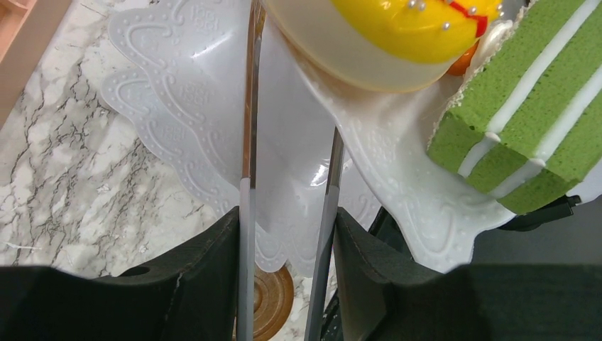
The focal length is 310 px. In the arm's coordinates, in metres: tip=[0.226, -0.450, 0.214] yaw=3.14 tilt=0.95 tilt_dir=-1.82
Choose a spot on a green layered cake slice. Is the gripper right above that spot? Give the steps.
Green layered cake slice: at (518, 121)
Going straight down, the gripper lands at: (266, 206)
Error right in the image: about 0.030 m
Error up in the image: about 0.029 m
Image right, in the arm's axes = (cos(yaw), sin(yaw)) = (cos(3.14), sin(3.14)) = (-1.000, 0.002)
Image up, in the arm's axes = (-sin(yaw), cos(yaw)) = (-0.002, -1.000)
Move = error right * image right + error up * image up = 0.030 * (-1.000, 0.002) + 0.029 * (-0.002, -1.000) = (-0.030, -0.029) m
New position = tip + move = (0.226, -0.450) + (-0.030, -0.029) = (0.196, -0.479) m
Length of the move = sqrt((-0.030)^2 + (-0.029)^2) = 0.042 m
Lined up (within 0.02 m)? 0.042 >= 0.02, so no
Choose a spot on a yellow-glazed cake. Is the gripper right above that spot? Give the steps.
Yellow-glazed cake: at (397, 36)
Going straight down, the gripper lands at: (266, 206)
Error right in the image: about -0.005 m (as if seen from straight overhead; perspective puts the point's pixel right of the landing spot)
Error up in the image: about 0.044 m
Image right, in the arm's axes = (cos(yaw), sin(yaw)) = (cos(3.14), sin(3.14)) = (-1.000, 0.002)
Image up, in the arm's axes = (-sin(yaw), cos(yaw)) = (-0.002, -1.000)
Move = error right * image right + error up * image up = -0.005 * (-1.000, 0.002) + 0.044 * (-0.002, -1.000) = (0.005, -0.044) m
New position = tip + move = (0.226, -0.450) + (0.005, -0.044) = (0.231, -0.494) m
Length of the move = sqrt(0.005^2 + (-0.044)^2) = 0.044 m
Lined up (within 0.02 m)? 0.044 >= 0.02, so no
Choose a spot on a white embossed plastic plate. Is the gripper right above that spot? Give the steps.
White embossed plastic plate: at (184, 106)
Going straight down, the gripper lands at: (266, 206)
Error right in the image: about -0.049 m
Error up in the image: about 0.061 m
Image right, in the arm's axes = (cos(yaw), sin(yaw)) = (cos(3.14), sin(3.14)) = (-1.000, 0.002)
Image up, in the arm's axes = (-sin(yaw), cos(yaw)) = (-0.002, -1.000)
Move = error right * image right + error up * image up = -0.049 * (-1.000, 0.002) + 0.061 * (-0.002, -1.000) = (0.049, -0.061) m
New position = tip + move = (0.226, -0.450) + (0.049, -0.061) = (0.275, -0.511) m
Length of the move = sqrt(0.049^2 + (-0.061)^2) = 0.078 m
Lined up (within 0.02 m)? 0.078 >= 0.02, so no
